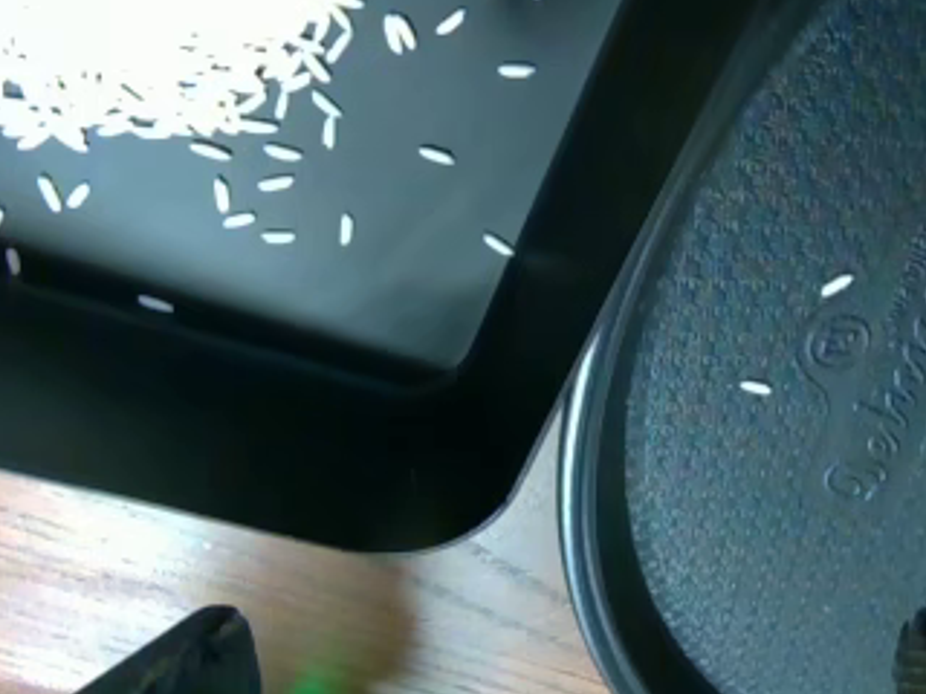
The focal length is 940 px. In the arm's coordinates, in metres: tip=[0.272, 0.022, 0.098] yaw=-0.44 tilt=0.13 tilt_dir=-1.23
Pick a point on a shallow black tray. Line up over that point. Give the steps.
Shallow black tray: pixel (319, 409)
Spot straight below the gripper: (528, 210)
Gap right in the image ~ -0.045 m
Gap up in the image ~ -0.043 m
Image right, in the arm's axes = (cos(yaw), sin(yaw)) = (cos(-0.44), sin(-0.44)) = (0.905, -0.426)
Image up, in the arm's axes = (-sin(yaw), cos(yaw)) = (0.426, 0.905)
Move = gap right * image right + gap up * image up = -0.045 * (0.905, -0.426) + (-0.043) * (0.426, 0.905) = (-0.059, -0.020) m
Target = tip + move = (0.272, 0.022) + (-0.059, -0.020) = (0.213, 0.002) m
Distance to move = sqrt((-0.059)**2 + (-0.020)**2) = 0.062 m
Lined up to begin with (within 0.02 m)? 0.062 >= 0.02, so no
